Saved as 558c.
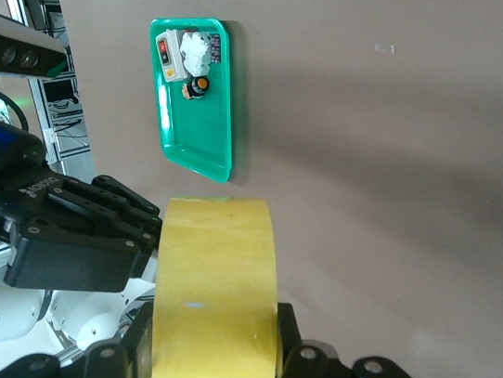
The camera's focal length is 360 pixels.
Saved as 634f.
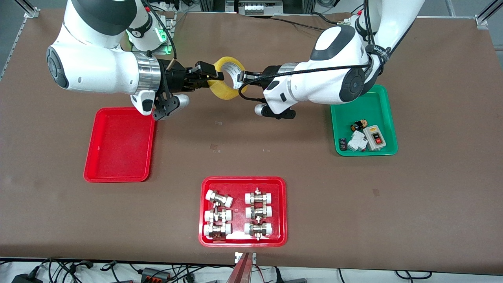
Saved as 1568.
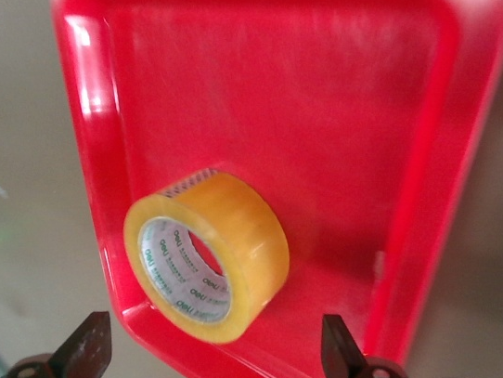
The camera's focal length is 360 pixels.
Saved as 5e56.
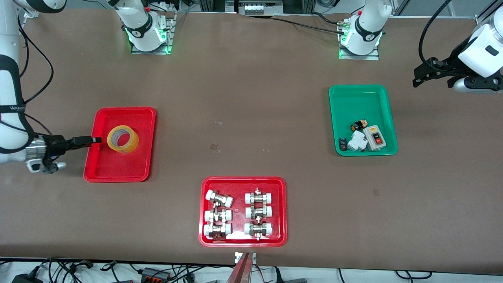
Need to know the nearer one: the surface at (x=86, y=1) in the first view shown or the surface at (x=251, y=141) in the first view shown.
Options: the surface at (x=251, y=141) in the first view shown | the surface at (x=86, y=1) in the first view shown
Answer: the surface at (x=251, y=141) in the first view shown
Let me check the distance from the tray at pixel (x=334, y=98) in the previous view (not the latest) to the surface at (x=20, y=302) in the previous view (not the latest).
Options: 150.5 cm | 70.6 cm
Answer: 70.6 cm
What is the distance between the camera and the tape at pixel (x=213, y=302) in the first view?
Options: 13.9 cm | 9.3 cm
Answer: 13.9 cm
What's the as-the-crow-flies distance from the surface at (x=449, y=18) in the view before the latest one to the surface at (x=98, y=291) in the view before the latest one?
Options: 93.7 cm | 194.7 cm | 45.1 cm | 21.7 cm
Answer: 45.1 cm
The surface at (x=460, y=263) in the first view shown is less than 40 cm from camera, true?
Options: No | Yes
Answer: No
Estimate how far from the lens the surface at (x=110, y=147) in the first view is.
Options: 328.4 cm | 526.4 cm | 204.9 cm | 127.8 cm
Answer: 127.8 cm
